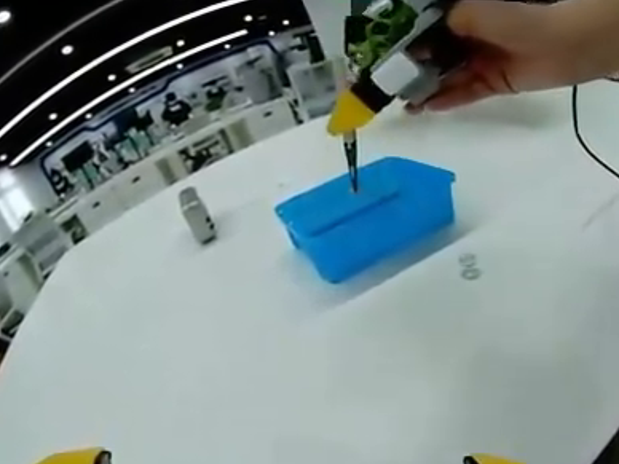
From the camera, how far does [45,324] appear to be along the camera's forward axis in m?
0.491

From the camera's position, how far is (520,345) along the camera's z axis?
0.612 feet

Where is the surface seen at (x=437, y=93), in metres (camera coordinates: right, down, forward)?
(0.096, -0.108, 0.227)

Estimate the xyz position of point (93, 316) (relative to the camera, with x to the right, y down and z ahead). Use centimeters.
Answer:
(-33.7, 11.9, 43.5)

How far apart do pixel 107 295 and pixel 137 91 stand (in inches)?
210.26

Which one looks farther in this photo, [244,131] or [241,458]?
[244,131]

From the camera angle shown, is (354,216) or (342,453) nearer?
(342,453)

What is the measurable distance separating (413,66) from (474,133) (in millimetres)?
472

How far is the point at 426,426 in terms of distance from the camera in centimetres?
16.3

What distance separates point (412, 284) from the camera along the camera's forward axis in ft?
0.910

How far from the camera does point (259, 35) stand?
475.2cm

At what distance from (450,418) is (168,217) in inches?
28.02

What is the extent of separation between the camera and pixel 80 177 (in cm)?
459.5

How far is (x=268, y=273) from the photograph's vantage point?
36.6 centimetres

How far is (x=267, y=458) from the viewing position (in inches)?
6.86

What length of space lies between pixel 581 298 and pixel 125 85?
19.239ft

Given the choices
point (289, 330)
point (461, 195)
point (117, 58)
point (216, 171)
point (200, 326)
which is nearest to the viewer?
point (289, 330)

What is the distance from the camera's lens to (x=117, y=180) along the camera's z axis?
236.6 cm

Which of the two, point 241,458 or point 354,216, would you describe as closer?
point 241,458

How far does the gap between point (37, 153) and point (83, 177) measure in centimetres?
116.6

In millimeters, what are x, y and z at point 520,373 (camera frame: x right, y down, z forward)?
(136, 82, 169)

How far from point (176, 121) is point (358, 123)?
5.390 m

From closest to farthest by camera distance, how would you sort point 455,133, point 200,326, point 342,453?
point 342,453 → point 200,326 → point 455,133
